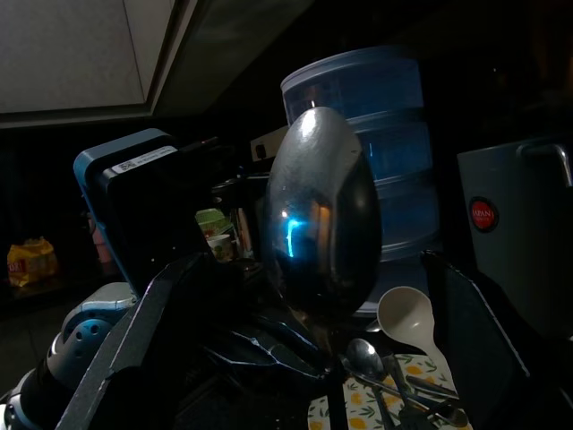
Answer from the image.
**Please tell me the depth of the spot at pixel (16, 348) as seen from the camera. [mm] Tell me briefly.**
897 millimeters, roughly.

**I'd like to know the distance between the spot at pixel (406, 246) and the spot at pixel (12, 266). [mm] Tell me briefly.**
Just about 1130 millimeters.

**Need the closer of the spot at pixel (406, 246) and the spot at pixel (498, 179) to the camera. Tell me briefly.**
Pretty sure it's the spot at pixel (498, 179).

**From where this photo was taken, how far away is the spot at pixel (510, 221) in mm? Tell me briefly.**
The spot at pixel (510, 221) sits about 417 millimeters away.

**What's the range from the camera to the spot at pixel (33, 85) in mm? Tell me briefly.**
984 millimeters from the camera.

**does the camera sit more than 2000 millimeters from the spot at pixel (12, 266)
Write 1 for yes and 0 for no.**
0

